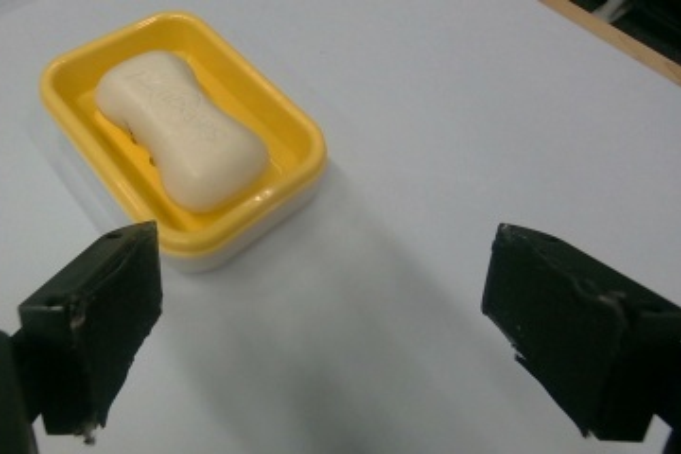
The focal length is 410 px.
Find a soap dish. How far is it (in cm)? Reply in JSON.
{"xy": [203, 237], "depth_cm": 16.4}
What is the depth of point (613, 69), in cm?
28.9
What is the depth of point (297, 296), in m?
0.20
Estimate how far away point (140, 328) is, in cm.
8.1
